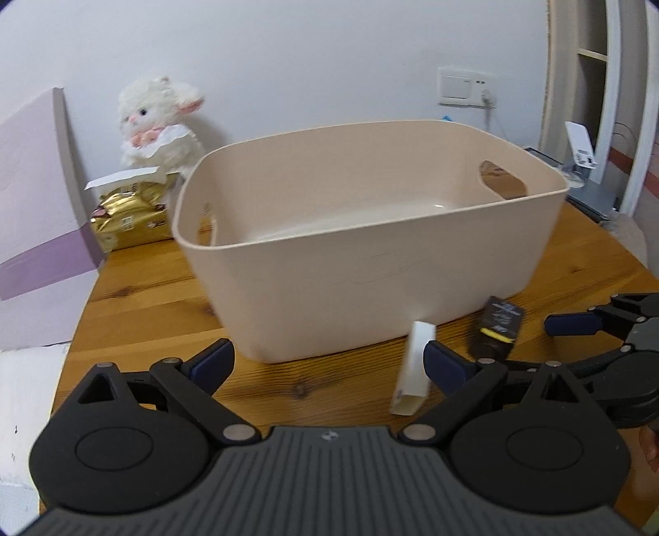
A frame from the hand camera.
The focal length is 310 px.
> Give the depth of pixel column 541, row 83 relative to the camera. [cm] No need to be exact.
60 centimeters.
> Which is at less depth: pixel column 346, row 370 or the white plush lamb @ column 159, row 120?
Pixel column 346, row 370.
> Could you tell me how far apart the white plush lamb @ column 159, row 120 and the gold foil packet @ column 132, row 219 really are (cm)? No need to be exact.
17 centimeters.
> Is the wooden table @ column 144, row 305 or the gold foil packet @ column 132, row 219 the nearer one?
The wooden table.
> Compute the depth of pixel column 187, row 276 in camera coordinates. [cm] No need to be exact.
32 centimeters.
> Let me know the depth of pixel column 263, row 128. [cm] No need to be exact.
55 centimeters.
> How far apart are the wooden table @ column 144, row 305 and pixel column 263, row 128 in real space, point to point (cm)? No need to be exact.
41 centimeters.
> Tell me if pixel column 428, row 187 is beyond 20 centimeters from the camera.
Yes.
